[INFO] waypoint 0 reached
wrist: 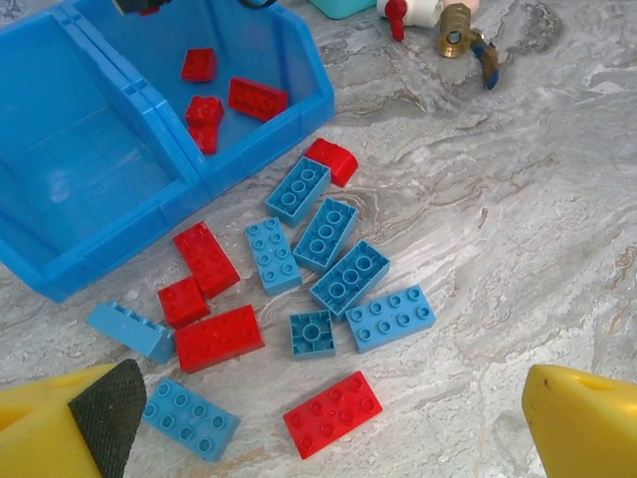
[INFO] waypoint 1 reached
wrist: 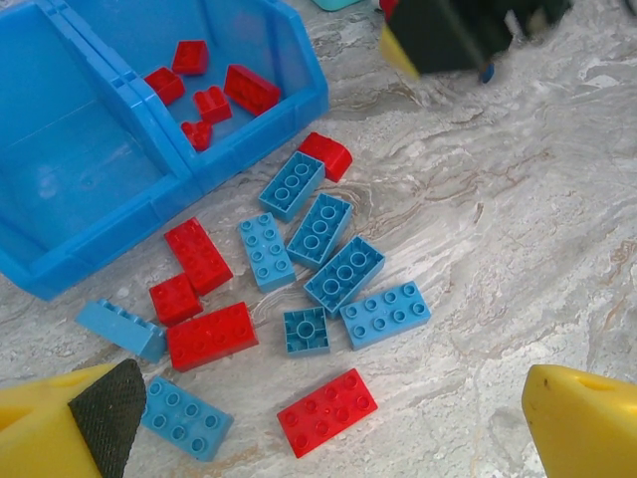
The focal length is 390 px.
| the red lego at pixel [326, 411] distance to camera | 0.266 m. |
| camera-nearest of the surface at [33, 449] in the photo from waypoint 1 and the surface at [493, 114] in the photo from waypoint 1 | The surface at [33, 449] in the photo from waypoint 1. |
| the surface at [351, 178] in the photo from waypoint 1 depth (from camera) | 0.384 m. |
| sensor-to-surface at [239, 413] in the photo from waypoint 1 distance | 0.286 m. |
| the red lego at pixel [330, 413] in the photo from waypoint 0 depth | 0.270 m. |
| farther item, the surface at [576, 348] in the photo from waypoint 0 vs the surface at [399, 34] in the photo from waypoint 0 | The surface at [399, 34] in the photo from waypoint 0. |
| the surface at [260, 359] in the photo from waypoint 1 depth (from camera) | 0.304 m. |
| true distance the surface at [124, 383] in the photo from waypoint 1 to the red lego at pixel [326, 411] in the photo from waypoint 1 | 0.203 m. |
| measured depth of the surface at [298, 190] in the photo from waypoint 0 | 0.373 m. |
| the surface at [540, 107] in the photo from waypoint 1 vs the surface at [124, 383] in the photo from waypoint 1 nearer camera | The surface at [124, 383] in the photo from waypoint 1. |
